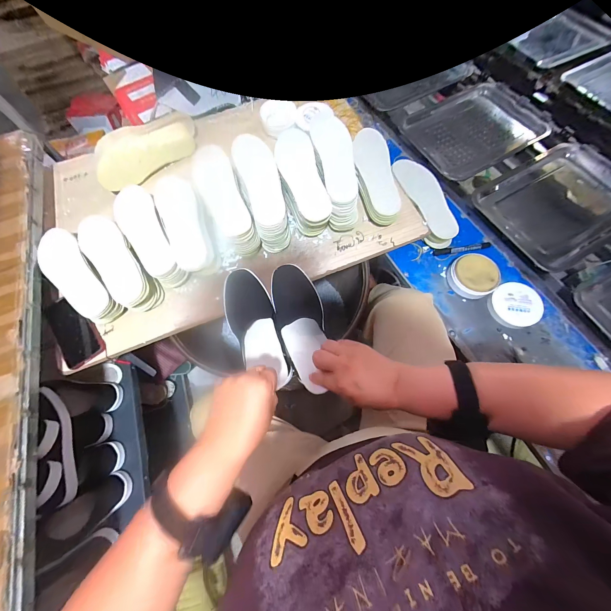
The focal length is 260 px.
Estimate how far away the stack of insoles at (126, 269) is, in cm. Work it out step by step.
Edges: (83, 219), (150, 309)
True size ≈ 24.2 cm
Size in the image = √((150 − 83)² + (309 − 219)²) = 112 px
Distance = focal length × true size / size in the image = 260 × 24.2 / 112 = 56.2 cm
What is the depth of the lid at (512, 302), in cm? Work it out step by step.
Edges: (487, 305), (544, 306)
True size ≈ 12.8 cm
Size in the image = √((544 − 487)² + (306 − 305)²) = 57 px
Distance = focal length × true size / size in the image = 260 × 12.8 / 57 = 58.4 cm
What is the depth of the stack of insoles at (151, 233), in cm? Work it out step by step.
Edges: (124, 188), (172, 288)
True size ≈ 25.2 cm
Size in the image = √((172 − 124)² + (288 − 188)²) = 111 px
Distance = focal length × true size / size in the image = 260 × 25.2 / 111 = 59.0 cm
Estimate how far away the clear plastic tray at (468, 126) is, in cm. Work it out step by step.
Edges: (428, 161), (530, 106)
True size ≈ 34.2 cm
Size in the image = √((530 − 428)² + (161 − 106)²) = 116 px
Distance = focal length × true size / size in the image = 260 × 34.2 / 116 = 76.7 cm
